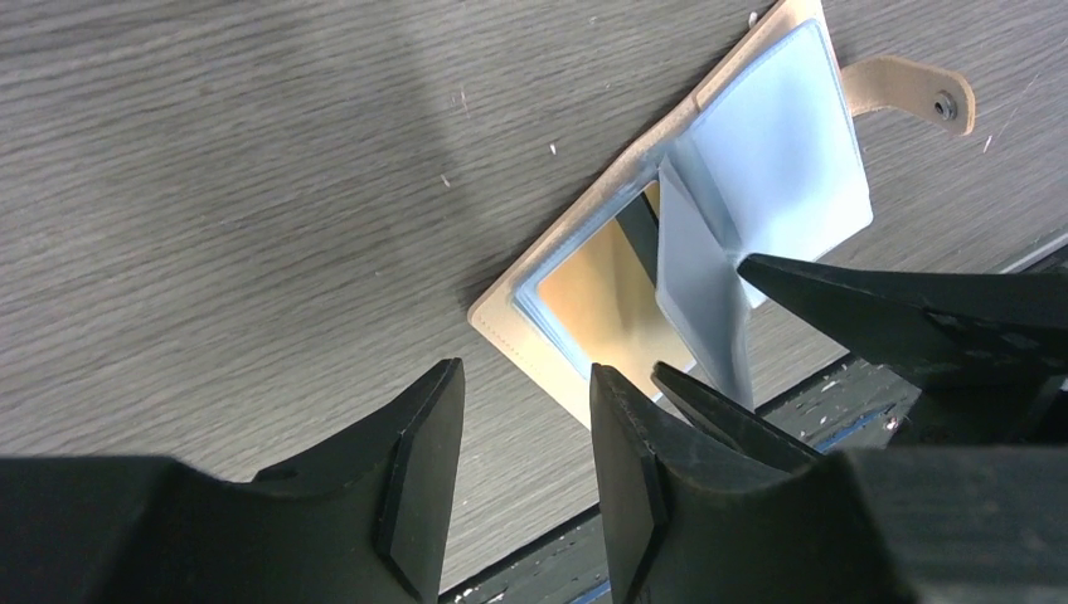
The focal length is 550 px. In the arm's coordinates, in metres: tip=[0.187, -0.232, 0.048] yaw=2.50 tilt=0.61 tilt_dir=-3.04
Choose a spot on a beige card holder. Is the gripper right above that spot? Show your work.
Beige card holder: pixel (598, 296)
Where the gripper would land: (477, 319)
Offset right in the image ≈ 0.043 m
Offset up in the image ≈ 0.001 m
Image right, in the arm's axes = (cos(yaw), sin(yaw)) = (cos(2.50), sin(2.50)) = (-0.801, 0.598)
Image up, in the arm's axes = (-sin(yaw), cos(yaw)) = (-0.598, -0.801)
Move = offset right · image right + offset up · image up = 0.043 · (-0.801, 0.598) + 0.001 · (-0.598, -0.801) = (-0.035, 0.025) m
New position = tip + move = (0.187, -0.232) + (-0.035, 0.025) = (0.152, -0.207) m
Length of the move = √((-0.035)² + 0.025²) = 0.043 m
Lined up (within 0.02 m)? 0.043 ≥ 0.02, so no
